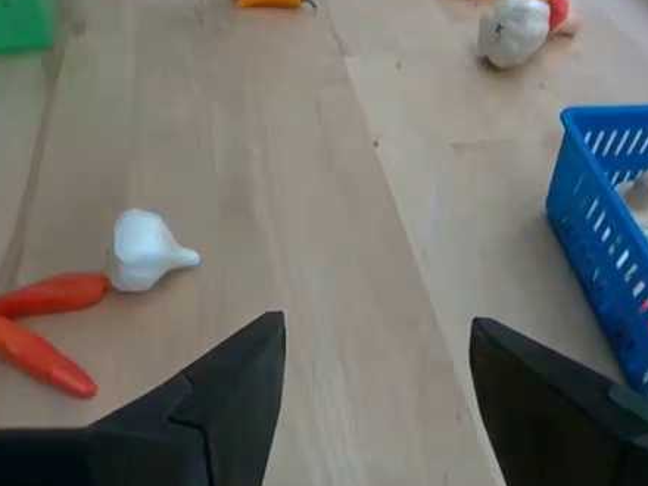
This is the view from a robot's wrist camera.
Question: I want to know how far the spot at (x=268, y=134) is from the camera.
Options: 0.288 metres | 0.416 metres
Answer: 0.288 metres

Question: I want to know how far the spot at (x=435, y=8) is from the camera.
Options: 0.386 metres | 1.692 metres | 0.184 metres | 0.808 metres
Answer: 0.386 metres

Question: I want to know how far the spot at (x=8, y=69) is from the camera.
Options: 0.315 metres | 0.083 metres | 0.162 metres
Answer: 0.315 metres

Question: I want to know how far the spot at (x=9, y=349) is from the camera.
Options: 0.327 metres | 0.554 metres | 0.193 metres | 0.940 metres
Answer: 0.193 metres

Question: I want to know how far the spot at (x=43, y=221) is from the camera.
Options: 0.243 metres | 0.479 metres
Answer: 0.243 metres

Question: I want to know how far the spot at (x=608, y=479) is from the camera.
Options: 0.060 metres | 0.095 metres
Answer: 0.060 metres

